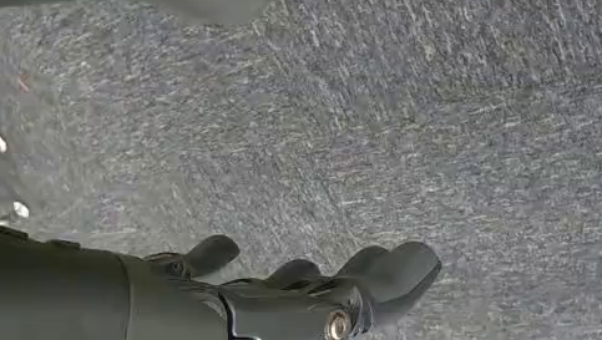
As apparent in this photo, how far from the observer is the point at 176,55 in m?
0.83

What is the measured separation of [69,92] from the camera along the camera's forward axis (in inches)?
38.89

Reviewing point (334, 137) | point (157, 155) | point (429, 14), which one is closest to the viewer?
point (429, 14)

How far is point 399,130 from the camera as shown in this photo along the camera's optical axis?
74.2 cm

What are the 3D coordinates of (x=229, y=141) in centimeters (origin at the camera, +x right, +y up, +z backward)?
(-11.7, 4.6, -88.6)

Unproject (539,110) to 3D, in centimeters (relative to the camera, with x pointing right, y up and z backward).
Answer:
(28.2, 7.0, -65.0)

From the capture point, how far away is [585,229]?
0.71 meters

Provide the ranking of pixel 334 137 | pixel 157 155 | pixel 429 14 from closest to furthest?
1. pixel 429 14
2. pixel 334 137
3. pixel 157 155

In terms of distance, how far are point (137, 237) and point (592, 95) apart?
35.56 inches

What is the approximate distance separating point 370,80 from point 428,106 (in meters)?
0.08

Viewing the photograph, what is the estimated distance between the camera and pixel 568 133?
2.131 feet

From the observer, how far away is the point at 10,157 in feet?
3.92

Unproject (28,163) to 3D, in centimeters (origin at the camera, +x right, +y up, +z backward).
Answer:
(-60.4, 1.3, -117.7)

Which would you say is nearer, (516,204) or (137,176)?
(516,204)

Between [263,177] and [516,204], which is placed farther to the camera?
[263,177]

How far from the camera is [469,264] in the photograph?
0.82 metres

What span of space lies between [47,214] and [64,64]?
0.47 metres

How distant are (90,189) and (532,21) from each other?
2.968 ft

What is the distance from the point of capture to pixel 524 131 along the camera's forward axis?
0.67 metres

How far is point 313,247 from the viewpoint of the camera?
945 millimetres

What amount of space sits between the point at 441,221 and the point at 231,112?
0.36m

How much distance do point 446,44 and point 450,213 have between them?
0.833 feet
